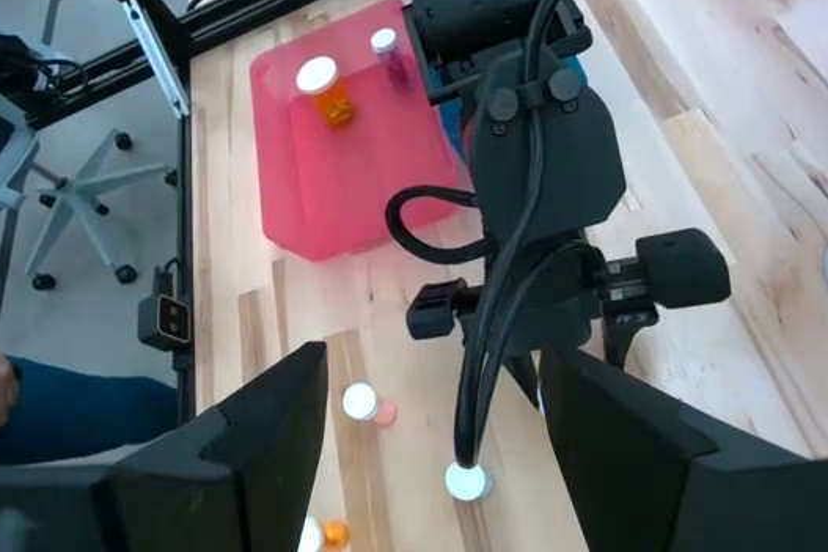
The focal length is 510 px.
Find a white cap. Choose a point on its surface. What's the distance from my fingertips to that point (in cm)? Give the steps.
Where the fingertips would meet: pixel (427, 360), depth ≈ 10.9 cm
White cap: pixel (319, 71), depth ≈ 54.5 cm
Ahead = object depth − fingertip depth = 54.5 − 10.9 = 43.6 cm
Right of the fingertips ≈ -7.3 cm
Down from the fingertips ≈ -23.6 cm
Total distance = √(ahead² + right² + down²) = √(43.6² + (-7.3)² + (-23.6)²) = 50.1 cm
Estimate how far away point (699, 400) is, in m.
0.366
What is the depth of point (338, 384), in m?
0.465
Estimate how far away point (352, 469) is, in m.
0.430
